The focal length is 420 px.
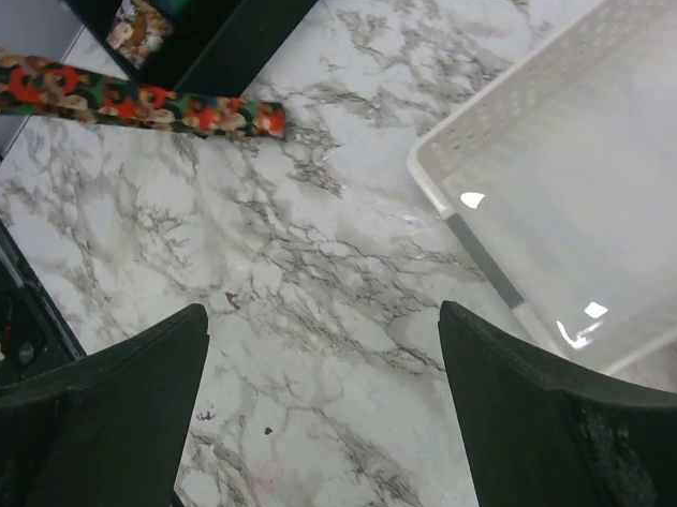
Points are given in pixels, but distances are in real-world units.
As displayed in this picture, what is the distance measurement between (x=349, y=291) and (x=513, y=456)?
13.36 inches

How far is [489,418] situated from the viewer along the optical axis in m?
0.100

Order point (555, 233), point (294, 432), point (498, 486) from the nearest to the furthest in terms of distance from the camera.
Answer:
point (498, 486)
point (555, 233)
point (294, 432)

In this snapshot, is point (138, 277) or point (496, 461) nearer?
point (496, 461)

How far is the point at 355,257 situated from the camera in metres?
0.427

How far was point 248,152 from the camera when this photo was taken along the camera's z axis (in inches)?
19.68

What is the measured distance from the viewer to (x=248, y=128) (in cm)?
45.3

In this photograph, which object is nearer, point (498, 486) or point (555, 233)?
point (498, 486)

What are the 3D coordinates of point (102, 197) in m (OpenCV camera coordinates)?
(-0.333, -0.079, 0.591)

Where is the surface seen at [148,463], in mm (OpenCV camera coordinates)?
(-46, 51, 101)

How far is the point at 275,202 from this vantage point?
1.558 ft

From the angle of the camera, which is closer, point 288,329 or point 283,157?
point 288,329

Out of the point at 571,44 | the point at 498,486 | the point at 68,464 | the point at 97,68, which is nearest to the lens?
the point at 68,464

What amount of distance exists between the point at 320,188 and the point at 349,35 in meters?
0.176

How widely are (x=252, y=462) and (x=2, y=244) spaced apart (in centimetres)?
55.5

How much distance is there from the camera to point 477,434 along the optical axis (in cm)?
10.8

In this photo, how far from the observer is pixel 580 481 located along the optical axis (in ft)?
0.213

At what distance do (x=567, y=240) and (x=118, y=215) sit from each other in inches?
21.33

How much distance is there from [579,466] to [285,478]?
41.9cm

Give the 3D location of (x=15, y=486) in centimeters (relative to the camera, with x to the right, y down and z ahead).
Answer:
(-4.8, 3.5, 6.2)

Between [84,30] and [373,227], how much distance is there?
1.975 feet

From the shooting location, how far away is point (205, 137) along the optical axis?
0.530m

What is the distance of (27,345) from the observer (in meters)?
0.603
